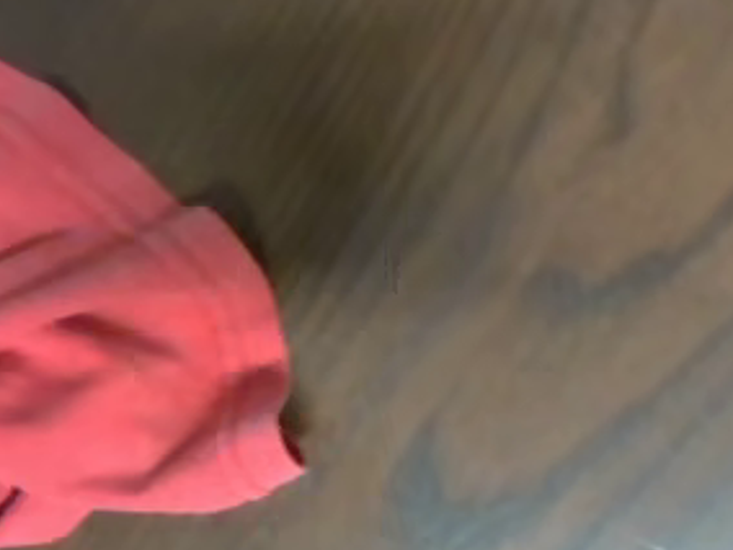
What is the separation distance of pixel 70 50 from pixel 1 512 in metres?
0.13

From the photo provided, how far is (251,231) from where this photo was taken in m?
0.26

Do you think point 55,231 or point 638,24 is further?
point 55,231

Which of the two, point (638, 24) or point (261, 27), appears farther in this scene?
point (261, 27)

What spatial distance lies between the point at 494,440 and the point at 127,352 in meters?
0.10

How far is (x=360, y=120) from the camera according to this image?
252mm

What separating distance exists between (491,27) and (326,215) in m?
0.07

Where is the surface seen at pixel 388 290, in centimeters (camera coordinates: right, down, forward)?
(0.7, 0.5, 24.5)

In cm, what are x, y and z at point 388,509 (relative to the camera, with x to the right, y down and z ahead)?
(0.6, 6.7, 23.7)

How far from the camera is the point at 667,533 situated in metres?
0.22

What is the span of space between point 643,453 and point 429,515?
2.49 inches

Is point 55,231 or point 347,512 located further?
point 55,231

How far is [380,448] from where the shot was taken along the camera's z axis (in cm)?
24.0

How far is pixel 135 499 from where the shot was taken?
23.5 cm

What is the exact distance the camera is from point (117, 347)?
245 millimetres

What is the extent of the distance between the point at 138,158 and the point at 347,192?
62mm

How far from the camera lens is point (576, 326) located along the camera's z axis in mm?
232

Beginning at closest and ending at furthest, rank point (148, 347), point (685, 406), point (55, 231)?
1. point (685, 406)
2. point (148, 347)
3. point (55, 231)

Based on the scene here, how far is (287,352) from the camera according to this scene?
9.75 inches

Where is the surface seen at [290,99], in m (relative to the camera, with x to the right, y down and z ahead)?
(-0.021, -0.051, 0.257)

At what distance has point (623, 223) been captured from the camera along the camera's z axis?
0.23m

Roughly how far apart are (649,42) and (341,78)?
9.0 cm

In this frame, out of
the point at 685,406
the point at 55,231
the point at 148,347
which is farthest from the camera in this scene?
the point at 55,231
